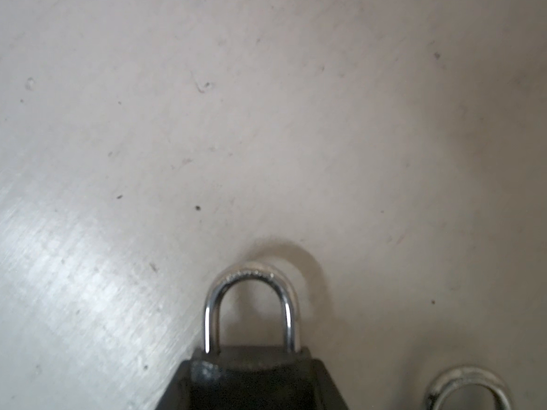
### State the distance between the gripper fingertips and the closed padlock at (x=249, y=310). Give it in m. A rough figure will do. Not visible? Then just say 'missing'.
0.02 m

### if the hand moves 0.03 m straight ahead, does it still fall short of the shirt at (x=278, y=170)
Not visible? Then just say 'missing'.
missing

